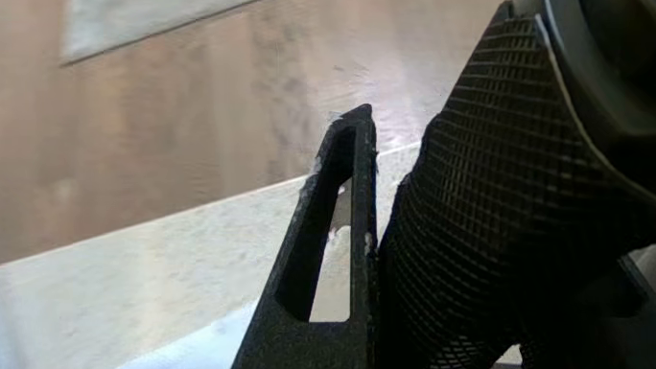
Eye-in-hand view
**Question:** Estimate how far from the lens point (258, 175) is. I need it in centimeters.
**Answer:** Approximately 151.2cm.

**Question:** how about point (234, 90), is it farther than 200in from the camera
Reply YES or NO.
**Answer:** NO

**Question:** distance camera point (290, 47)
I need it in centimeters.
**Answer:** About 168.1cm.

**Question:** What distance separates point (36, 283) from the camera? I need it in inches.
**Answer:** That's 18.8in.

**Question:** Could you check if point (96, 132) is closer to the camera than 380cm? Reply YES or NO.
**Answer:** YES

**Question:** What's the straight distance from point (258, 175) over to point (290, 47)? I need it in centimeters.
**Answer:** It comes to 39.3cm.

